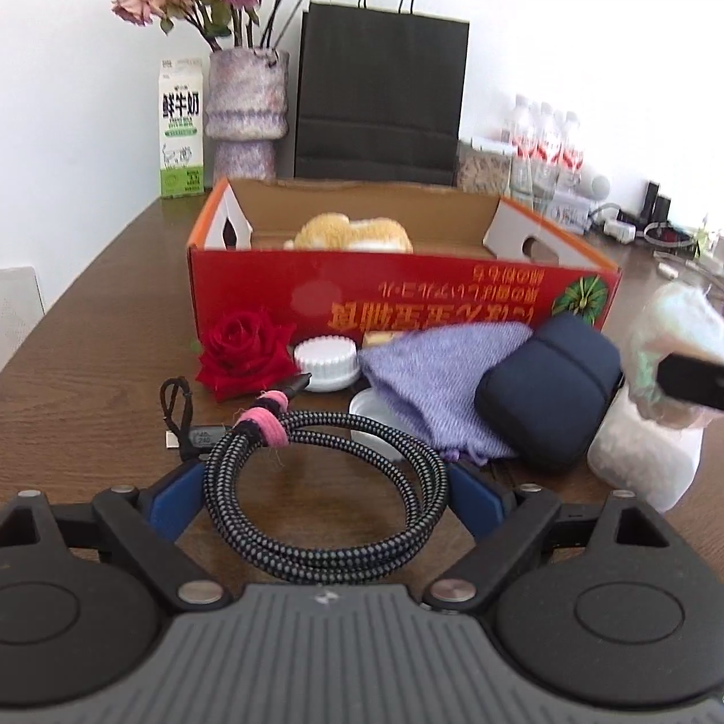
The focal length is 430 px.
Prompt: Suppose the arm on whichever side of the frame is closer handles the navy case at (551, 392). Is that the left-side arm?
Response: no

Prompt: Looking at a transparency of this image from its reverse side, is the navy case at (551, 392) to the left or right?
Response: left

